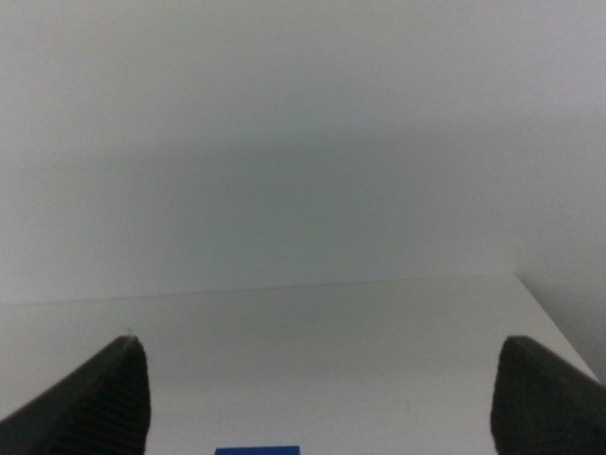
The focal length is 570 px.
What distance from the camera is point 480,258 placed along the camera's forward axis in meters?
0.654

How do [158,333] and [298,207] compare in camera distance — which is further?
[298,207]

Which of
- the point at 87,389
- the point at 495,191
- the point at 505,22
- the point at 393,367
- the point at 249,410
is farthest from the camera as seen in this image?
the point at 495,191

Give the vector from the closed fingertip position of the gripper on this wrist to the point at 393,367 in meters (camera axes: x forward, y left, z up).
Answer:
(0.387, -0.076, -0.090)

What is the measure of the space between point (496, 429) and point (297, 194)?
0.521 m

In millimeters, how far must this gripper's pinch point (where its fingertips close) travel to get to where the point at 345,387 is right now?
378

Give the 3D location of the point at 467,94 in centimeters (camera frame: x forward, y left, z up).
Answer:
(59.5, -16.9, 13.7)

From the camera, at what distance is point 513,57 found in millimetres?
583

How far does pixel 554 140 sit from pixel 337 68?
0.240 metres

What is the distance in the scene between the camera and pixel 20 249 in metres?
0.660

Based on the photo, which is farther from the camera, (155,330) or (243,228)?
(243,228)

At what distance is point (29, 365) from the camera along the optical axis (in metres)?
0.548

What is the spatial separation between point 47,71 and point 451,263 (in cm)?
48.7

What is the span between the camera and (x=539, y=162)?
617 mm

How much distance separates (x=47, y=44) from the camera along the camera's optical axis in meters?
0.585

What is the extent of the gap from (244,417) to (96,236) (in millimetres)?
313

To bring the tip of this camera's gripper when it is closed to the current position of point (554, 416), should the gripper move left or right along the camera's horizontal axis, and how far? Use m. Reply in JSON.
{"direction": "right", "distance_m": 0.039}

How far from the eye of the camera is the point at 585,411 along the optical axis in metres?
0.088

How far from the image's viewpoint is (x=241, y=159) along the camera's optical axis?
62.0 cm

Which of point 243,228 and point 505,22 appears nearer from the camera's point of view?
point 505,22

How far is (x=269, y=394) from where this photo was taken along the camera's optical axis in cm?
47.8

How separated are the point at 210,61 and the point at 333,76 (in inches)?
5.06

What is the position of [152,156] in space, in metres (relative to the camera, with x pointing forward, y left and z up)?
(0.621, 0.165, 0.078)

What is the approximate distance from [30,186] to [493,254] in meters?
0.526

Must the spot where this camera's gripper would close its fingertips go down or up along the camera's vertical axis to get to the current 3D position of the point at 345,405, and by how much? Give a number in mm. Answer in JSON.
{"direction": "down", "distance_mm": 109}

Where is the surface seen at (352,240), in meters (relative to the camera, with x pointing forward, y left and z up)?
(0.650, -0.057, -0.015)

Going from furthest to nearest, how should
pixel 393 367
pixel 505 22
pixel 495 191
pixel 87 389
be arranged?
pixel 495 191 > pixel 505 22 > pixel 393 367 > pixel 87 389
